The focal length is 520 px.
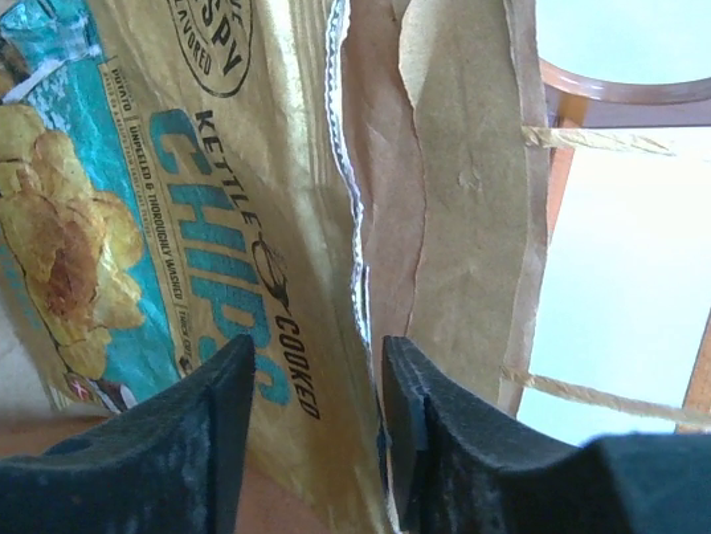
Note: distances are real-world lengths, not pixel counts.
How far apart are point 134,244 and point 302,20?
0.151m

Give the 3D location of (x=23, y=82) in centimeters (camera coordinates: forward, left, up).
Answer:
(21.7, 14.1, 7.8)

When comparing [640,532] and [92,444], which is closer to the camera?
[640,532]

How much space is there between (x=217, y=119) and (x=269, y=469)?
15.1 cm

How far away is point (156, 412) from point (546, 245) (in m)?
0.118

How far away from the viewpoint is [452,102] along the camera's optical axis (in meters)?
0.153

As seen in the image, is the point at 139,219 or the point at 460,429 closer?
the point at 460,429

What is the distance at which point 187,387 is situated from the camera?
9.9 centimetres

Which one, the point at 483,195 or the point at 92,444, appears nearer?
the point at 92,444

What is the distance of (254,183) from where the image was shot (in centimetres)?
13.6

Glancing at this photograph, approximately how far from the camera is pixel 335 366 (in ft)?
0.478

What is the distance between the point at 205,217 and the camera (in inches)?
7.18

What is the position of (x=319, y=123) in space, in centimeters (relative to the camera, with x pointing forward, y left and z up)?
(11.1, 0.8, 3.0)

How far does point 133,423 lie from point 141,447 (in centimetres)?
1.6

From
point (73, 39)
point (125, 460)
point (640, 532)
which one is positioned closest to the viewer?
point (640, 532)

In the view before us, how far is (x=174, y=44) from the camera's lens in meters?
0.142

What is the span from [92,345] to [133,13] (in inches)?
6.32

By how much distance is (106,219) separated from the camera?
0.224 meters

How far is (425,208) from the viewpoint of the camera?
18.0 centimetres

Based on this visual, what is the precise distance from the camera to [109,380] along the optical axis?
0.252 meters

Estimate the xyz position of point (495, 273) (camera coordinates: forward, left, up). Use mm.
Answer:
(167, -44, -2)

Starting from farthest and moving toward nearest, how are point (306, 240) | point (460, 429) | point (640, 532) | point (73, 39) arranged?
point (73, 39) > point (306, 240) > point (460, 429) > point (640, 532)

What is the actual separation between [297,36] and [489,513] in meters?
0.094
